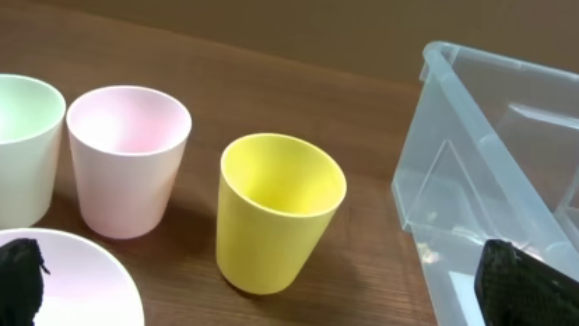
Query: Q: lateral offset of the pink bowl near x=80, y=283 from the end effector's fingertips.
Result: About 9.6 centimeters to the left, I think.
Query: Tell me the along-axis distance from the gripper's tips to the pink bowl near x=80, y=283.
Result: 10.2 centimeters more.
